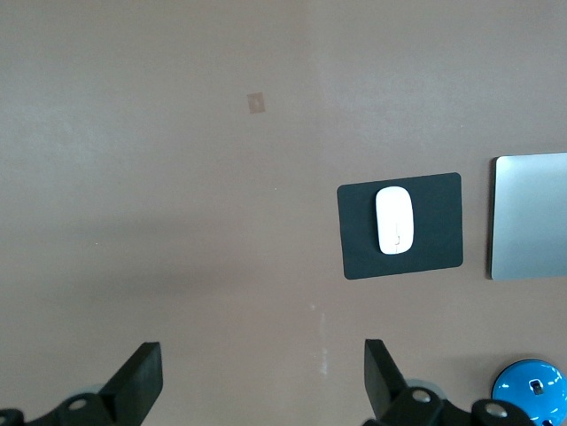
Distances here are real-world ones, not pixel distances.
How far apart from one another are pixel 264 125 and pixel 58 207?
1.177 feet

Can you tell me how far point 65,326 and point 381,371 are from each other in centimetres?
63.9

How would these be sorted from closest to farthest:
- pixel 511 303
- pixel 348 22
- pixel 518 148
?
pixel 348 22, pixel 518 148, pixel 511 303

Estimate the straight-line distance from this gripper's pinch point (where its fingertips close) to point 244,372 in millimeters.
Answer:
501

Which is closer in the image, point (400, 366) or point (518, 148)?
point (518, 148)

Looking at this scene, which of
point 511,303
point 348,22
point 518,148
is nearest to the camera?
point 348,22

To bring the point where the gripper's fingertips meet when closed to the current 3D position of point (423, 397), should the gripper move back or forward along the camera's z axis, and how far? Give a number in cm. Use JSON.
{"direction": "back", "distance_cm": 6.3}

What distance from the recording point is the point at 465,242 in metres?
0.583

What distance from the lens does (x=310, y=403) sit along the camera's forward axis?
0.627 m

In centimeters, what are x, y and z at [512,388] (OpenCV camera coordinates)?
(40.8, 30.9, 61.4)

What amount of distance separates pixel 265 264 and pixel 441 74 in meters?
0.414

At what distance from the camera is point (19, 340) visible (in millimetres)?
590

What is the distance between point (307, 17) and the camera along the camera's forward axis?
51.5cm

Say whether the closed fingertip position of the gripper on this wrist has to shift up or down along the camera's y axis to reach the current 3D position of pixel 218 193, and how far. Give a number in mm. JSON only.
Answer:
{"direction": "up", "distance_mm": 99}

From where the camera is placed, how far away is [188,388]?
615 mm

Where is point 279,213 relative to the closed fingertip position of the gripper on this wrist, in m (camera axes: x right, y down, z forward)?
(-0.001, -0.068, 0.401)

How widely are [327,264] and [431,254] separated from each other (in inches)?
7.09

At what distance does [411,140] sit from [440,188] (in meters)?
0.094

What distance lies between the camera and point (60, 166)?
542 mm

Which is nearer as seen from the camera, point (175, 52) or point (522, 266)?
point (175, 52)

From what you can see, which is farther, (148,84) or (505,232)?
(505,232)

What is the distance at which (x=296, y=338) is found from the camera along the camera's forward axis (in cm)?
60.4

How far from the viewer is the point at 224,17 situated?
0.512 meters

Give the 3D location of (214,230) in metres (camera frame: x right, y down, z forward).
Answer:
(-0.118, 0.022, 0.567)

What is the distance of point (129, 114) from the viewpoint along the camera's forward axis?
1.745 ft

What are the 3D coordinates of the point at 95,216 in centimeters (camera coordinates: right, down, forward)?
(-31.2, -0.1, 55.7)

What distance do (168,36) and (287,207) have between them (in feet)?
1.037
